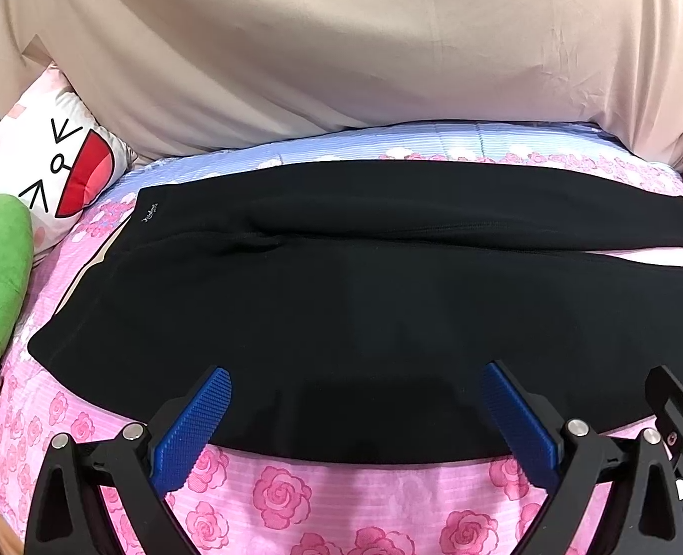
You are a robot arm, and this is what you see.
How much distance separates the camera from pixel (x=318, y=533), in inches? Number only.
5.0
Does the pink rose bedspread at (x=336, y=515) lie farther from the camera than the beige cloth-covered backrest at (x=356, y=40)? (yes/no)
no
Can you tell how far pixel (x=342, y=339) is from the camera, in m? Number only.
0.210
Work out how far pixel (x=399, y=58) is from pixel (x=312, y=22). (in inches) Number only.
4.9
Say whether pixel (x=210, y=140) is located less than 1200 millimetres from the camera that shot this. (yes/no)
yes
